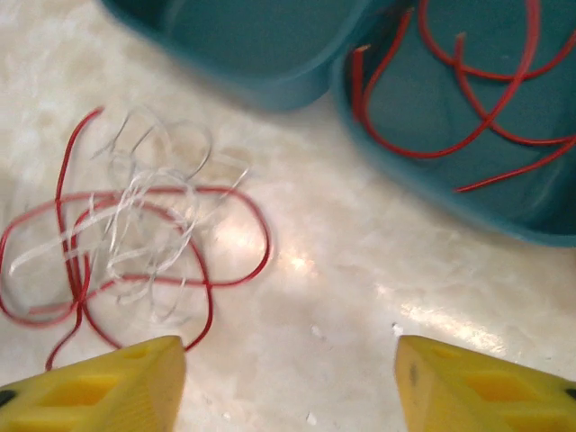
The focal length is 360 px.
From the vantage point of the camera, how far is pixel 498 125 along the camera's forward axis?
0.23 m

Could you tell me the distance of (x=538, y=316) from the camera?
0.21 metres

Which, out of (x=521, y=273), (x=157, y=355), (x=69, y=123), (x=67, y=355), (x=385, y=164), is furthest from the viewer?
(x=69, y=123)

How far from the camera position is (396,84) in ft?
0.77

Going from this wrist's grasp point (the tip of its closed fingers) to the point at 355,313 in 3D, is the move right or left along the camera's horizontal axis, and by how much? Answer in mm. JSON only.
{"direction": "right", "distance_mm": 43}

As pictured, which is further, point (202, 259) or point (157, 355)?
point (202, 259)

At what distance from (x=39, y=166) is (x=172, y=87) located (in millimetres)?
118

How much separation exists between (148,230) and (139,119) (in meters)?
0.08

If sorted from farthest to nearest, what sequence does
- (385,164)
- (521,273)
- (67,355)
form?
(67,355) > (521,273) > (385,164)

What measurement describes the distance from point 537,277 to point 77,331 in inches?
12.09

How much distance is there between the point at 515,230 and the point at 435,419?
0.392 feet

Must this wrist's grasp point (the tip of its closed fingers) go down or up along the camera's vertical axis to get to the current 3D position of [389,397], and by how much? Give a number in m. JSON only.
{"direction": "down", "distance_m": 0.075}

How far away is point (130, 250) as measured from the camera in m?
0.25

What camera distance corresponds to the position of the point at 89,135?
10.38 inches

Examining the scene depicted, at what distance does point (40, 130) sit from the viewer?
269 mm

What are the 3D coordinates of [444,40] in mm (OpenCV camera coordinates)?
(105, -120, 235)

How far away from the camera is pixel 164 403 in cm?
7.9

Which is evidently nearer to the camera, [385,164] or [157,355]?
[157,355]

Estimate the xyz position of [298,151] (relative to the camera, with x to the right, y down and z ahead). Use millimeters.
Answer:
(7, -47, 243)

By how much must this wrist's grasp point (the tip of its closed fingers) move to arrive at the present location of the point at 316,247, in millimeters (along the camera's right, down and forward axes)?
(18, -17, 141)

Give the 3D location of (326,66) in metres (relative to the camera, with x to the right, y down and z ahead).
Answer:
(0.019, -0.078, 0.180)

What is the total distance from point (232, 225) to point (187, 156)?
6.0 cm

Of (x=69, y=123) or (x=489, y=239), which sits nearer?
(x=489, y=239)

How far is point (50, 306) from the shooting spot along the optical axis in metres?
0.25

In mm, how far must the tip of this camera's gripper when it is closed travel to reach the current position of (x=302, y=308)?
140

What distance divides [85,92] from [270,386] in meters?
0.25

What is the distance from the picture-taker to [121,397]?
62 millimetres
